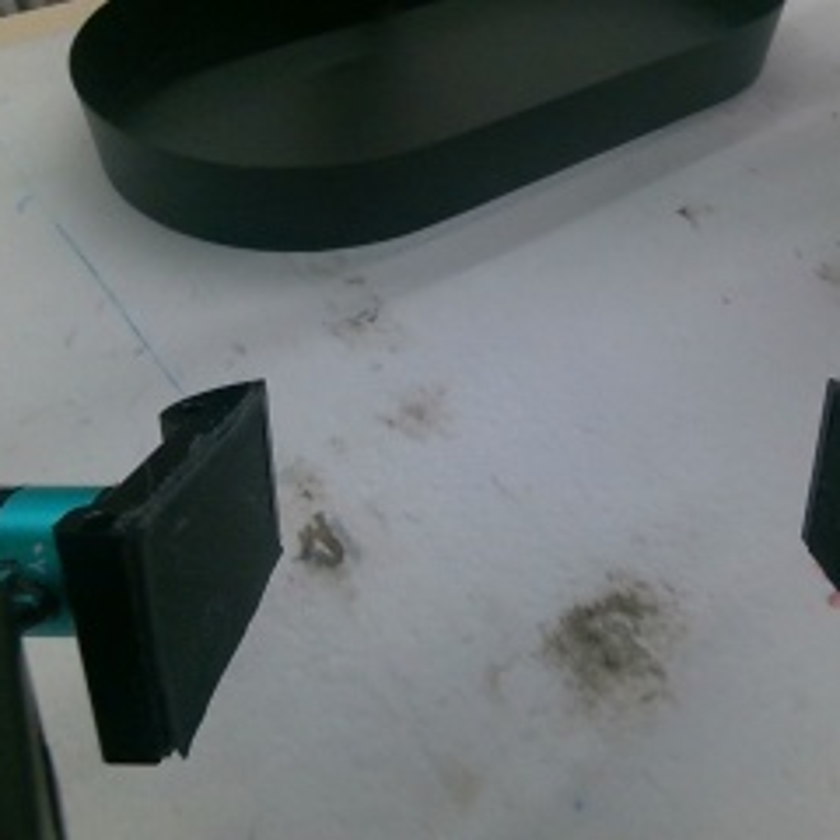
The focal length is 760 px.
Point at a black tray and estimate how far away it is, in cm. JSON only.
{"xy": [309, 124], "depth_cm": 28.2}
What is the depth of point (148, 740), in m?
0.073
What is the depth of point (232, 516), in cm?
9.0
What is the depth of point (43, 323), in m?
0.214
